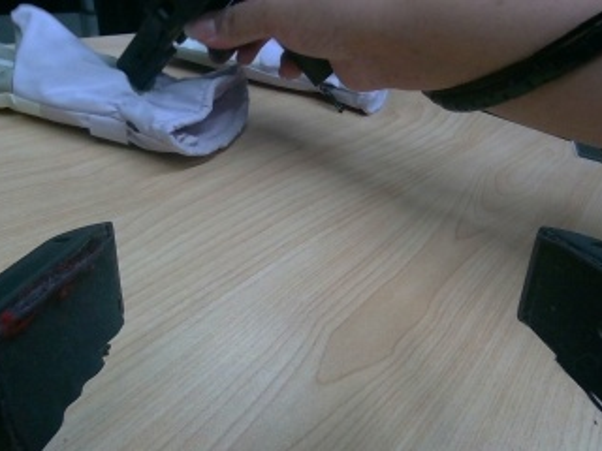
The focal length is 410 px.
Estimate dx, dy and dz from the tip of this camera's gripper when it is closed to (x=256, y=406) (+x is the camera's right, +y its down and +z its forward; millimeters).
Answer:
(-19, 53, 22)

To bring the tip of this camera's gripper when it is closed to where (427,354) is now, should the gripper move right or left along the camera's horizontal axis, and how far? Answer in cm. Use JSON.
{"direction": "right", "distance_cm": 4.6}

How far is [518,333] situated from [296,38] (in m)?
0.186

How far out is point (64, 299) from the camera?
0.220ft

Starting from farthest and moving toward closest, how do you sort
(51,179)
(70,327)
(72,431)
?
(51,179)
(72,431)
(70,327)

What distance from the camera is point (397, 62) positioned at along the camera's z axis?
20.7 centimetres

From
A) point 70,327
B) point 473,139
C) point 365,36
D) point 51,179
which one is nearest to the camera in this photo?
point 70,327

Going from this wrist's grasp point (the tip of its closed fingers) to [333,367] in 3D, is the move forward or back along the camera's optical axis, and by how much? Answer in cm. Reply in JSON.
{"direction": "forward", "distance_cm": 3.9}

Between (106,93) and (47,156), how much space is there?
2.16 inches

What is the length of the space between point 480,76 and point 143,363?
18.8 centimetres

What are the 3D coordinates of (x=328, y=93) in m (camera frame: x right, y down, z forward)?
(0.024, -0.121, 0.374)

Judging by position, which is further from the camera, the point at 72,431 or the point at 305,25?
the point at 305,25

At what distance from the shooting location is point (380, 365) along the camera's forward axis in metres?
0.157

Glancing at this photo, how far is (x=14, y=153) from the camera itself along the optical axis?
24.2cm

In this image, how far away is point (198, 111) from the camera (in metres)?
0.254

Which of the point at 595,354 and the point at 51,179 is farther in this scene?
the point at 51,179

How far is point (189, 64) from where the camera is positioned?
0.421m

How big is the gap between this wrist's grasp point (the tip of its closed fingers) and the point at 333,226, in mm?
115

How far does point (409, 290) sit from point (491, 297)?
0.041 metres

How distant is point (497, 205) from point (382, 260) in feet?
0.367

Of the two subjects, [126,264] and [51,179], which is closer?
[126,264]

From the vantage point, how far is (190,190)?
23.6cm

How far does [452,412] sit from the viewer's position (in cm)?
14.6

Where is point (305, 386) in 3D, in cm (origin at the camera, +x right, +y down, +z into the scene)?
(0.2, 5.7, 14.5)

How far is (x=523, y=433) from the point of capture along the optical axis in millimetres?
143

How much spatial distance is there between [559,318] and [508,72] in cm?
13.7

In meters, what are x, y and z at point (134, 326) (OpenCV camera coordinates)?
(-0.064, 0.039, 0.154)
